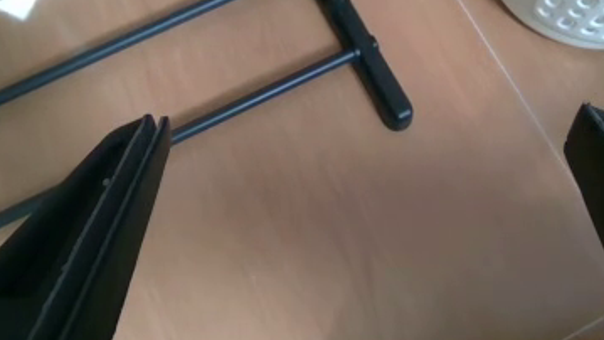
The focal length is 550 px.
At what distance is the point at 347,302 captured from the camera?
687 millimetres

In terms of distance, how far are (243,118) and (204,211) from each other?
5.37 inches

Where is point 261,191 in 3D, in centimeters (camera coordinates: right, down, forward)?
(-5.2, 2.7, 73.0)

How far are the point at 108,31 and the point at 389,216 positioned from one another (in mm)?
478

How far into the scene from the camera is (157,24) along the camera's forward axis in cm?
77.2

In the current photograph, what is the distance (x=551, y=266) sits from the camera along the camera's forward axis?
686 mm

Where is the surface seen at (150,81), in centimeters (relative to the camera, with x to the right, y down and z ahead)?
(-21.1, -12.4, 77.5)

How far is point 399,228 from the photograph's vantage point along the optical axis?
709mm

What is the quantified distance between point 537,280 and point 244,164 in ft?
1.332

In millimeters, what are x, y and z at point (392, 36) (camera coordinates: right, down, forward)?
(131, -193, 779)

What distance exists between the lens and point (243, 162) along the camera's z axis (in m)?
0.742

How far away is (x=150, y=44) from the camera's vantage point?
79.0 cm

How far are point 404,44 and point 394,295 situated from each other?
0.349m

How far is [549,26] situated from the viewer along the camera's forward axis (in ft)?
2.369

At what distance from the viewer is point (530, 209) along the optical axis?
2.319 ft

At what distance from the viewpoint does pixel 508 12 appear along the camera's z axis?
30.66 inches

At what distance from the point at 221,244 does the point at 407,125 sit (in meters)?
0.294

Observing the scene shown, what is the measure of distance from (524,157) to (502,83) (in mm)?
110
